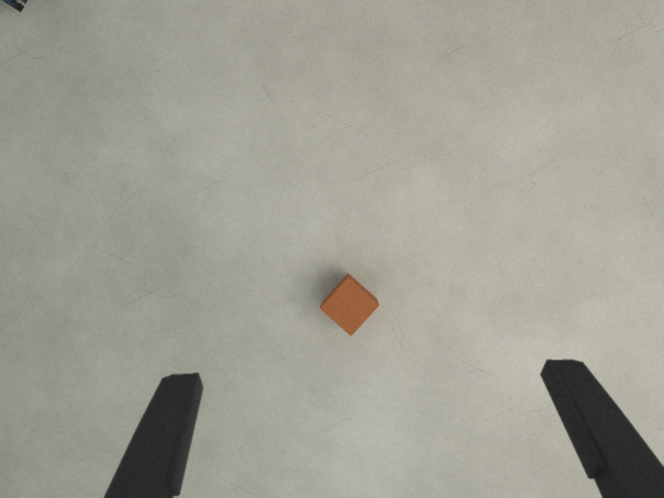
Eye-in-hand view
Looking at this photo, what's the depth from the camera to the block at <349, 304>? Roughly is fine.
From the viewpoint of this photo, the block at <349, 304> is 23 centimetres away.
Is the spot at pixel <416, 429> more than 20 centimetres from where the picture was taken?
Yes
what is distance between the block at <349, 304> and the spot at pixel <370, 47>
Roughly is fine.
Taking depth into account, the block at <349, 304> and the spot at pixel <370, 47> are 14 centimetres apart.
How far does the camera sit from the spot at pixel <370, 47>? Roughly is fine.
The z-distance from the camera to the spot at pixel <370, 47> is 25 centimetres.
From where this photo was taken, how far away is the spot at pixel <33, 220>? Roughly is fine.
Looking through the camera, the spot at pixel <33, 220> is about 26 centimetres away.
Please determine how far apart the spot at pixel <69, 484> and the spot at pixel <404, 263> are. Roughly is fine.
distance from the spot at pixel <69, 484> to the spot at pixel <404, 263> is roughly 24 centimetres
